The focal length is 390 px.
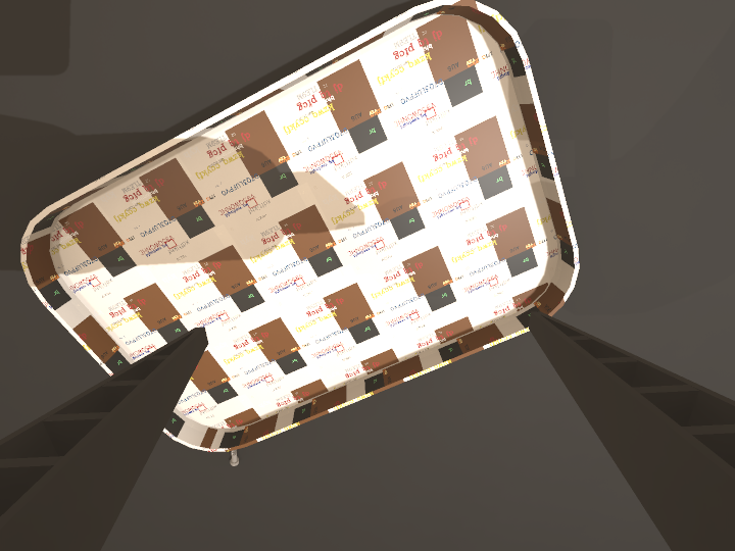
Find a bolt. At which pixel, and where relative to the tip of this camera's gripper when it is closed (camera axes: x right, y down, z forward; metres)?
(234, 458), offset (-0.099, 0.119, 0.160)

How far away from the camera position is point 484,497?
32.4 centimetres

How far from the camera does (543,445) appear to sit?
0.30m

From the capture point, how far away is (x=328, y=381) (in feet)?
0.87

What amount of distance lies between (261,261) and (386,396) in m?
0.13

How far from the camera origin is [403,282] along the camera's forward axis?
23.8 cm

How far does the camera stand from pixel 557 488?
1.062 feet

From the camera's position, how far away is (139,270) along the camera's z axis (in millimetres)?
227

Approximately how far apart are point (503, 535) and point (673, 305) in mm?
244

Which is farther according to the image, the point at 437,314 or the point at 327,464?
the point at 327,464

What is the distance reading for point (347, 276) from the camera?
9.25 inches

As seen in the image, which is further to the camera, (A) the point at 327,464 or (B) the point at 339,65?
(A) the point at 327,464

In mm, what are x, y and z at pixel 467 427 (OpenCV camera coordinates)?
(75, 115, 292)

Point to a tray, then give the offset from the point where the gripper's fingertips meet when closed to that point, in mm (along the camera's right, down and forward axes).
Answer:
(325,230), offset (-25, -43, 96)

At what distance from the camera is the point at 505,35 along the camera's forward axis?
0.577 ft

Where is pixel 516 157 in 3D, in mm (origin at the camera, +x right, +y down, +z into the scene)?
(82, -65, 212)

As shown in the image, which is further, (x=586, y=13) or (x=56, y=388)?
(x=56, y=388)

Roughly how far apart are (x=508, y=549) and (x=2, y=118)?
0.48m

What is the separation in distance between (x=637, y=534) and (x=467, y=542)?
0.520 ft
